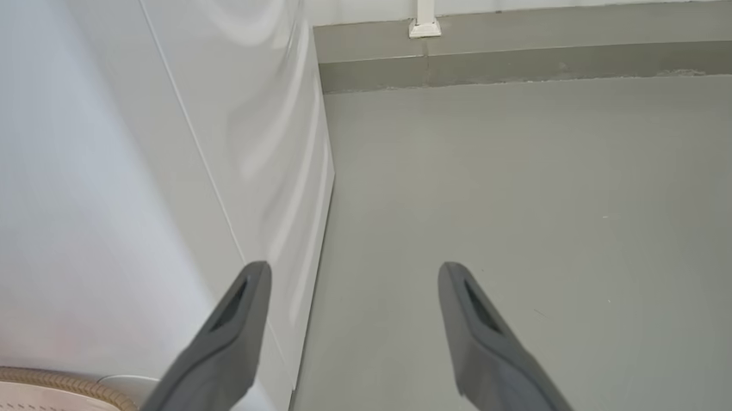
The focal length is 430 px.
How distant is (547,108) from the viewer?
0.847 meters

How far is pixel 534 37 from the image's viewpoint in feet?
3.074

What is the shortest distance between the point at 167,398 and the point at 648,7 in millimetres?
1266

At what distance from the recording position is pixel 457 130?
81.7 cm

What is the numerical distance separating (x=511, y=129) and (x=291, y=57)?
499 millimetres

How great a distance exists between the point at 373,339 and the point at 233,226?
0.269 metres

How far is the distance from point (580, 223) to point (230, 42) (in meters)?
0.529

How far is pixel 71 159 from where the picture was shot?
18.5 centimetres

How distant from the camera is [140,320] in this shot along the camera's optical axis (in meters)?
0.274

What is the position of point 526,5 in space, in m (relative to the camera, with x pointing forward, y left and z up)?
(1.041, -0.388, 0.486)

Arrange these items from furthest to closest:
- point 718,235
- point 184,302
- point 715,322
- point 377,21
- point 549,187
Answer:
point 377,21 → point 549,187 → point 718,235 → point 715,322 → point 184,302

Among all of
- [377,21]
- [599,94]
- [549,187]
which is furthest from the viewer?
[377,21]

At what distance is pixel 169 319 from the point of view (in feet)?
0.888

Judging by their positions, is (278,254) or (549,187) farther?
(549,187)

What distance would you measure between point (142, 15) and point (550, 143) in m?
0.716

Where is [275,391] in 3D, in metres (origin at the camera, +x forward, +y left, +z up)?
(0.374, 0.082, -0.168)

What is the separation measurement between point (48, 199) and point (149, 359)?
0.533 feet

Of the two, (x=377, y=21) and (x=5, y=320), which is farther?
(x=377, y=21)

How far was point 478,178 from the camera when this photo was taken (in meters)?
0.706

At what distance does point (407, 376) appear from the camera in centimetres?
45.9

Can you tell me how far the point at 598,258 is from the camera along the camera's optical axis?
1.842ft

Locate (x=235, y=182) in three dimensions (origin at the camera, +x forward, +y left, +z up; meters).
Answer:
(0.297, 0.094, 0.016)

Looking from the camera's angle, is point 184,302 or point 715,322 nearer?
point 184,302
